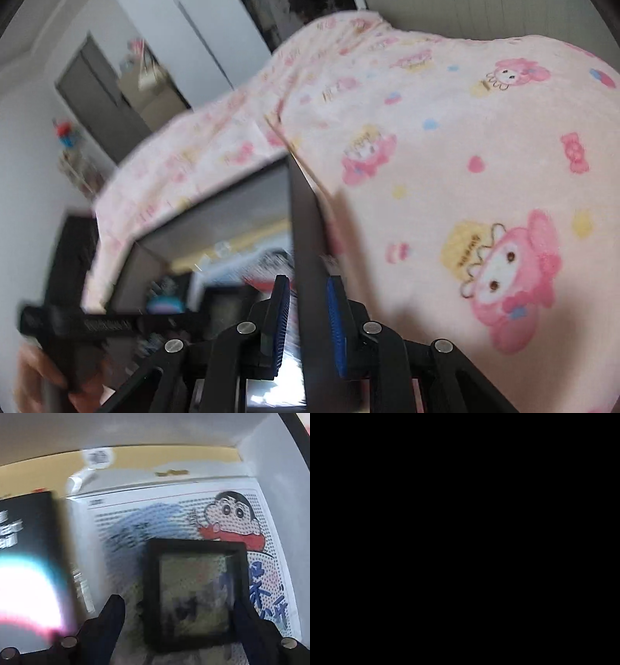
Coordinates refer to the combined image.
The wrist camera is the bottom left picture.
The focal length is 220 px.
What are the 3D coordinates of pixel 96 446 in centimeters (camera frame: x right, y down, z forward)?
(-5.1, -7.7, 16.8)

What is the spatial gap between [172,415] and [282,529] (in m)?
0.138

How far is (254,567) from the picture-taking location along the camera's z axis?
0.163 meters

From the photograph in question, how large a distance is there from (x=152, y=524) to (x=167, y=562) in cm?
3.0

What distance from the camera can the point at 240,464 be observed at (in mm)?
200

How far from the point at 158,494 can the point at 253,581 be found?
10.0cm

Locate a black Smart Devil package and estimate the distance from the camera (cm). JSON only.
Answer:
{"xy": [0, 567], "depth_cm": 11.2}

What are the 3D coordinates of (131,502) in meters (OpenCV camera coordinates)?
(-0.017, -0.025, 0.150)

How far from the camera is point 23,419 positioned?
0.379 feet

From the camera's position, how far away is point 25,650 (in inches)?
4.05

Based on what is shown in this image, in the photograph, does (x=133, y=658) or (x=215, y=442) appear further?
(x=215, y=442)

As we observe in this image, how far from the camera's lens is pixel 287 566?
17.3 centimetres

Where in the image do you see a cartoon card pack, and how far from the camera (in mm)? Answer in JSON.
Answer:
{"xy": [236, 517], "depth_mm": 169}

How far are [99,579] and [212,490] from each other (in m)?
0.110

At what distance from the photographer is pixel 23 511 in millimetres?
126

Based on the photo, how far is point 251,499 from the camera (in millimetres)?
181

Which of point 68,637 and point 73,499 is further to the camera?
point 73,499

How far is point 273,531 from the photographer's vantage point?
0.587 ft

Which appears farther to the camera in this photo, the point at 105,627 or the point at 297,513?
the point at 297,513
